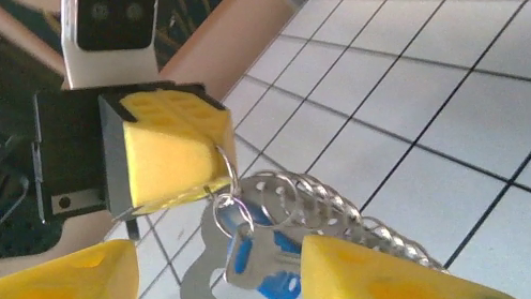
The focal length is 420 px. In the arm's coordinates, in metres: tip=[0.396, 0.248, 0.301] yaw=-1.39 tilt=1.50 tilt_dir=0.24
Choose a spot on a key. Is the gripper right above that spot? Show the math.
Key: pixel (256, 259)
Spot straight below the gripper: below the picture
Gap right in the picture ≈ -0.023 m
Gap up in the picture ≈ 0.041 m
Picture right, in the arm's axes = (cos(yaw), sin(yaw)) = (cos(-1.39), sin(-1.39)) = (0.180, -0.984)
Picture up, in the arm's axes = (-sin(yaw), cos(yaw)) = (0.984, 0.180)
Move = gap right × picture right + gap up × picture up = -0.023 × (0.180, -0.984) + 0.041 × (0.984, 0.180) = (0.036, 0.030) m
Goal = tip + move = (0.396, 0.248) + (0.036, 0.030) = (0.432, 0.278) m
Distance to move = √(0.036² + 0.030²) = 0.047 m
Lined up (within 0.02 m)? 0.047 ≥ 0.02, so no
